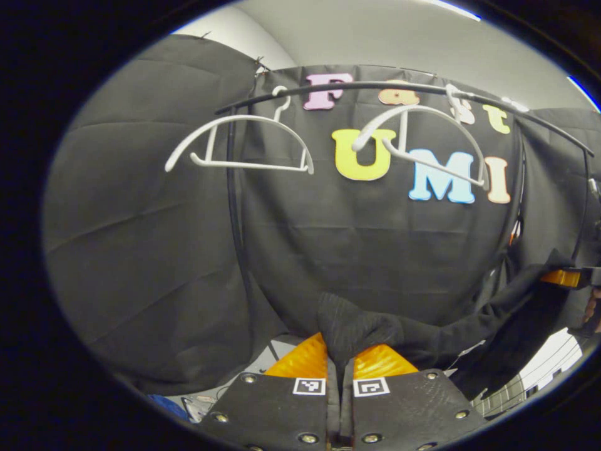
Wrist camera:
1. what's the gap in depth from the point at (288, 361) to the point at (281, 116)
Give it in inches.
36.0
2. What is the depth value of the curved black metal rail at (375, 85) (inches)?
9.3
3. How far does the camera sit from the point at (447, 151) (inches)?
29.7
